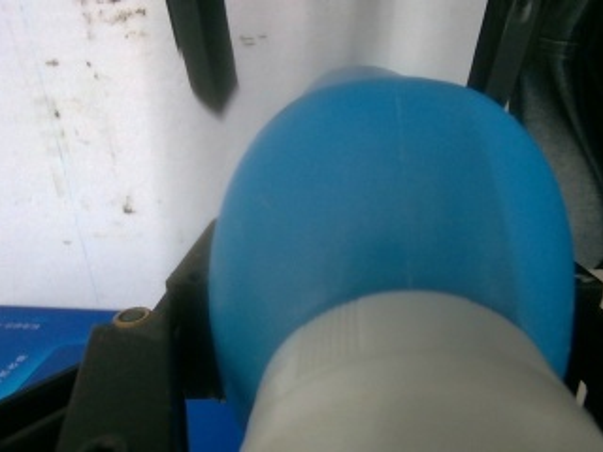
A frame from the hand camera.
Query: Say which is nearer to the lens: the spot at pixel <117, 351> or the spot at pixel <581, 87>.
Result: The spot at pixel <117, 351>
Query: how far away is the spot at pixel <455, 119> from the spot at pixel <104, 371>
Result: About 7.8 cm
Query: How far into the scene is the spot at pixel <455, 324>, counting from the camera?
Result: About 6.0 cm
